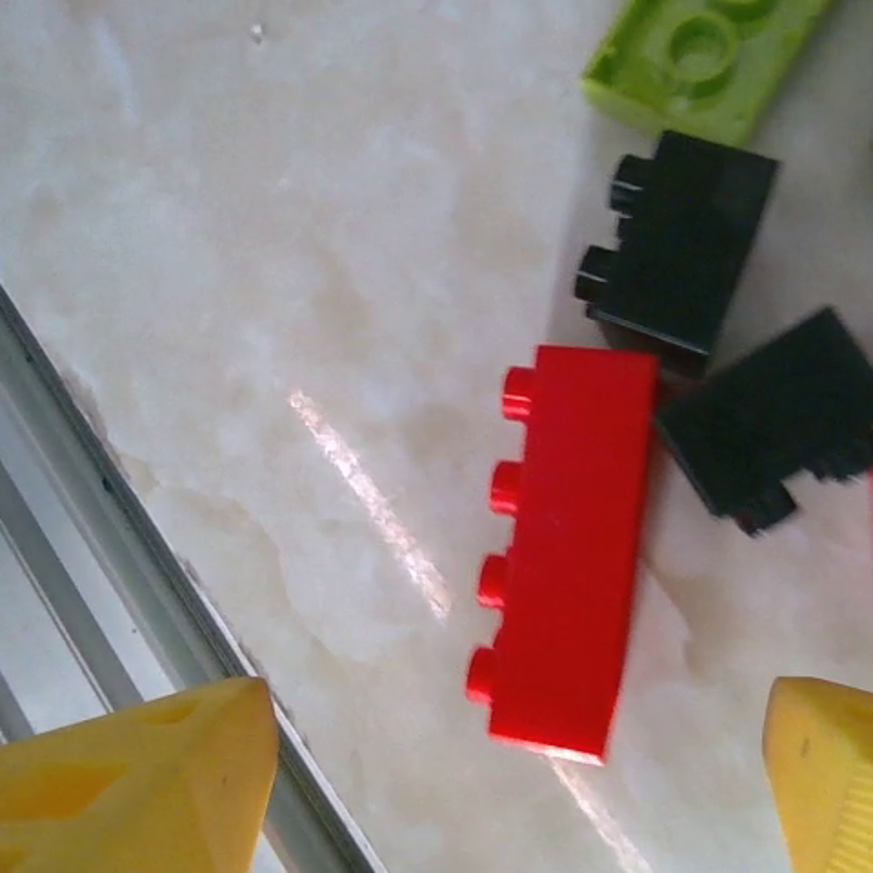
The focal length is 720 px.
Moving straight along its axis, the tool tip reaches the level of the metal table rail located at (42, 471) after 8 cm.
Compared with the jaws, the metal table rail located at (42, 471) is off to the left.
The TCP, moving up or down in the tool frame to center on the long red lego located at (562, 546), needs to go 1 cm up.
